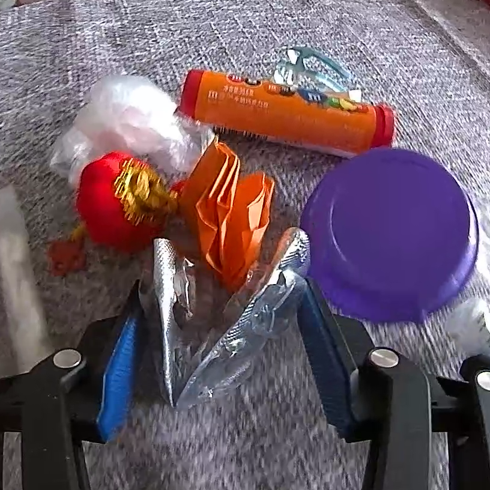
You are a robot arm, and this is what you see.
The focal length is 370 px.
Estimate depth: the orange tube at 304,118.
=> Estimated at 15.5 centimetres.
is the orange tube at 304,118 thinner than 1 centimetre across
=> no
